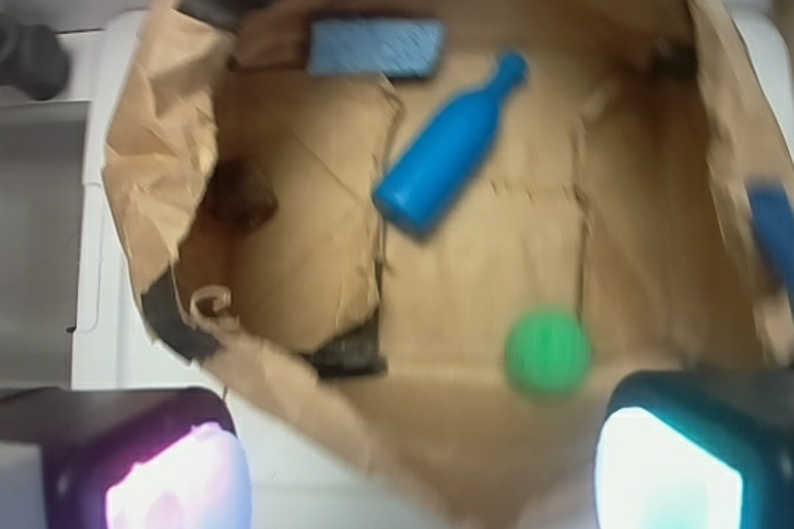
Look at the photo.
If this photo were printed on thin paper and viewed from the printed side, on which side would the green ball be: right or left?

right

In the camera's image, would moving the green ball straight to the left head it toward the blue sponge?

yes

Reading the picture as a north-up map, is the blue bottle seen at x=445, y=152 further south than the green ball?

no

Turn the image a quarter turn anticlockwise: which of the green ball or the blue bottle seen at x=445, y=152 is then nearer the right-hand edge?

the green ball

